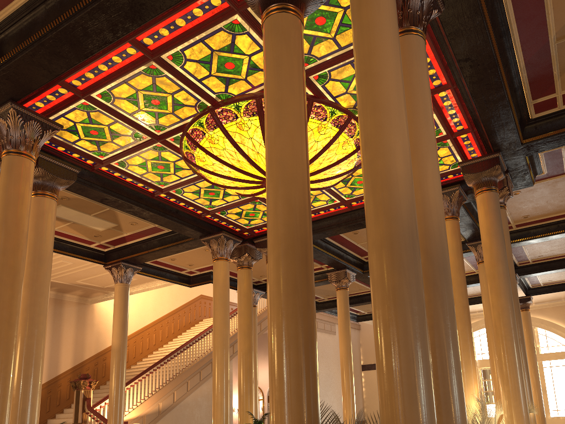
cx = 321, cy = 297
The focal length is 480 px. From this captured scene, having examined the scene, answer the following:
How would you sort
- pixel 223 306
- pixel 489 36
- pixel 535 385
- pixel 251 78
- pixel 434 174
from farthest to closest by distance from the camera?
pixel 535 385 → pixel 223 306 → pixel 251 78 → pixel 489 36 → pixel 434 174

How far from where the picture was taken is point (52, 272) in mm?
13627

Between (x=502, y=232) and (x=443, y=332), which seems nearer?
(x=443, y=332)

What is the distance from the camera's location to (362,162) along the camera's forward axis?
3.39 meters

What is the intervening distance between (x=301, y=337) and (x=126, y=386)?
11.1 m

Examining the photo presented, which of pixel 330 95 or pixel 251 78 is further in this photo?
pixel 330 95

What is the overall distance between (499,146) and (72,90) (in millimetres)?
6040

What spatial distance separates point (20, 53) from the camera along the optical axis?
5029 millimetres

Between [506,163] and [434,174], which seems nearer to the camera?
[434,174]

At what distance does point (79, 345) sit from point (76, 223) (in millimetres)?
7481

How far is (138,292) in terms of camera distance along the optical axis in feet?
51.3

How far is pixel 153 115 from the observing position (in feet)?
21.7

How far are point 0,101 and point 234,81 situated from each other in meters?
2.78

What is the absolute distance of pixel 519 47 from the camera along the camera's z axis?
18.9ft

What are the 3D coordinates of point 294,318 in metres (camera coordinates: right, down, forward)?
(-0.18, 0.15, 3.40)

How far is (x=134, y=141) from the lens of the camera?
723 centimetres

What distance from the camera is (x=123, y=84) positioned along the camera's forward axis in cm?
598

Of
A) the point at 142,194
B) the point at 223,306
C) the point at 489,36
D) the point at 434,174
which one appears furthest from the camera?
the point at 223,306

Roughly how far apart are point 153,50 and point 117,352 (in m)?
7.82

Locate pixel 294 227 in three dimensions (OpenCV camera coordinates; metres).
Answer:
(-0.20, -0.52, 3.56)

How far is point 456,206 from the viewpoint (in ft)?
29.0

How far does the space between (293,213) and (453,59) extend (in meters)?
3.40

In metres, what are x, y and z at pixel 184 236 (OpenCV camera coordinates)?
(-3.08, -1.38, 10.76)
